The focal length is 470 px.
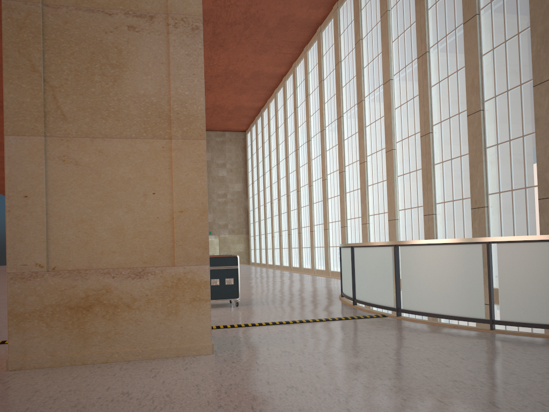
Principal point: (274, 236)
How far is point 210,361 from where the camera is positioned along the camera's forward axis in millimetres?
7204

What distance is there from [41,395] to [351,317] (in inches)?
276

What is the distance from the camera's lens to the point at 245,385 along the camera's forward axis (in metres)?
5.89

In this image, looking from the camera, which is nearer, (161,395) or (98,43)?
(161,395)

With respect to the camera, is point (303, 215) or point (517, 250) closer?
point (517, 250)

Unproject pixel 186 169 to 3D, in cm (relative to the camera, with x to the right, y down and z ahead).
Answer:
(-143, -110, 776)

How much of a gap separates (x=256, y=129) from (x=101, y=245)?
50606 mm

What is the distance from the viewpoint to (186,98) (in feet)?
25.6

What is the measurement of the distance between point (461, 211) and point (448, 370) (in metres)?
13.6

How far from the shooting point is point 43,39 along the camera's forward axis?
7.34m

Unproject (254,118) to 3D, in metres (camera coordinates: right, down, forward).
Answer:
(-2.35, -14.17, 56.87)

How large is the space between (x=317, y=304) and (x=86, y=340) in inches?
312

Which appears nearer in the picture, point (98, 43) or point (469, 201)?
point (98, 43)

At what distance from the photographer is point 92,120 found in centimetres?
747

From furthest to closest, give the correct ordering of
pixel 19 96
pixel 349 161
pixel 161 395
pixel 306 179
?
pixel 306 179 > pixel 349 161 > pixel 19 96 > pixel 161 395

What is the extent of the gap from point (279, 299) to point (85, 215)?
9346mm

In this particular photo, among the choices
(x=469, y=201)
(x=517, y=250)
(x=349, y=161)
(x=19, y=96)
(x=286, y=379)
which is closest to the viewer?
(x=286, y=379)

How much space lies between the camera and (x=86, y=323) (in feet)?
24.0

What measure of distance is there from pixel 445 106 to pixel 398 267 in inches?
440

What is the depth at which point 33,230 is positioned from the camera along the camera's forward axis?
7.19 meters

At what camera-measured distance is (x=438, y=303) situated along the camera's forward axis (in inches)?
390

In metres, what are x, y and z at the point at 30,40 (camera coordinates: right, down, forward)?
(-3.74, -3.01, 7.27)

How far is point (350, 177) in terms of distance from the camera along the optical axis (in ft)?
95.9
